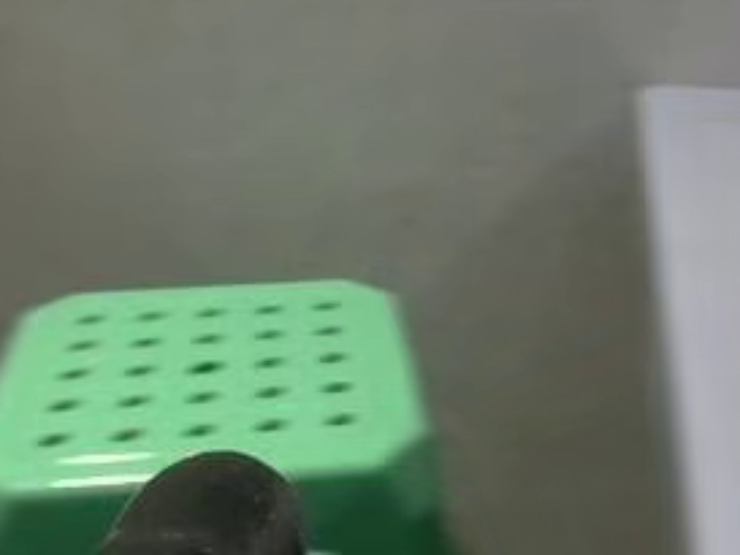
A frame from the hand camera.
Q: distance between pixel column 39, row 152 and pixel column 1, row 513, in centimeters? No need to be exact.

Somewhere around 40 centimeters.

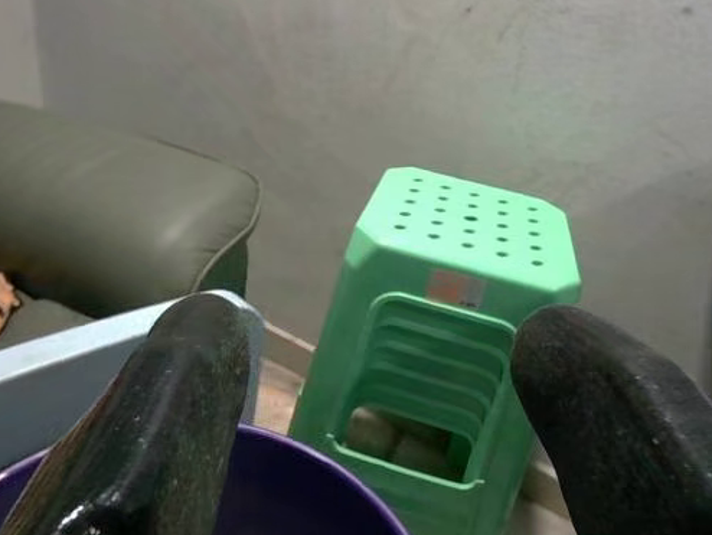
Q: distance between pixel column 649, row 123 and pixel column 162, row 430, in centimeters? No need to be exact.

Somewhere around 89 centimeters.

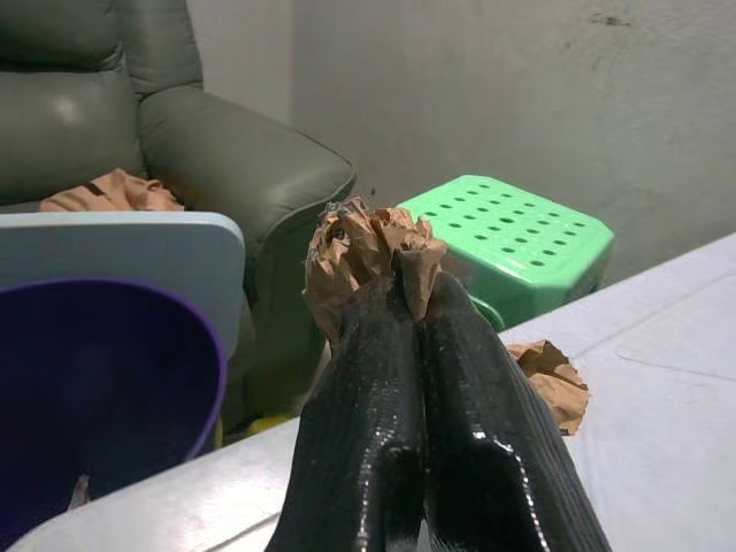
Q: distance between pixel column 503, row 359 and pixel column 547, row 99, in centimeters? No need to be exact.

Somewhere around 86 centimeters.

